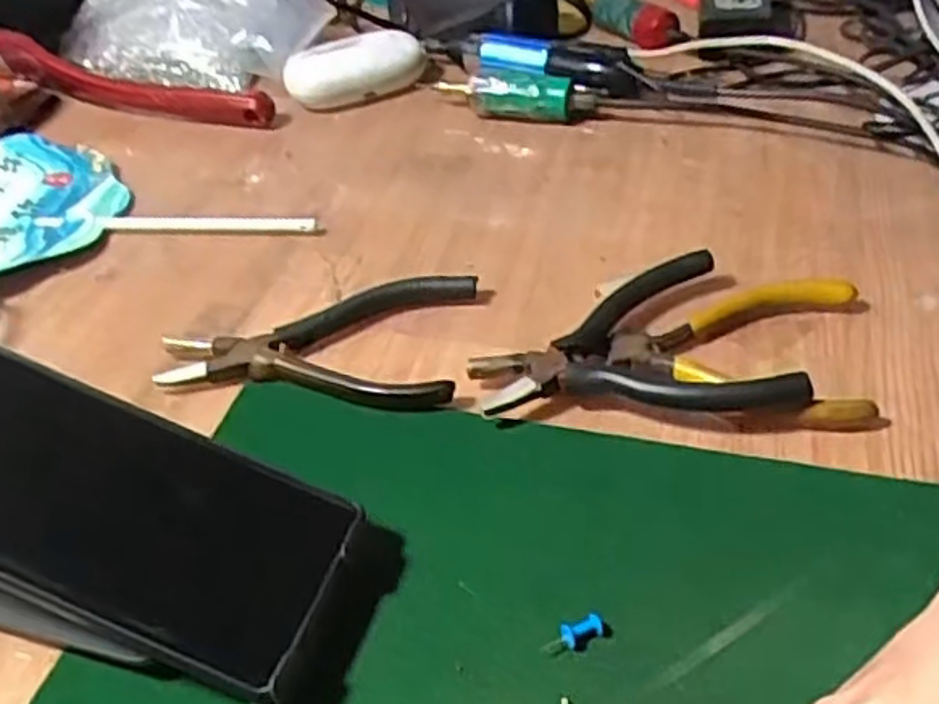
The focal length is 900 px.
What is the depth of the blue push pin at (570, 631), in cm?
29.7
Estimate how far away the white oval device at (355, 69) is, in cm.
60.8
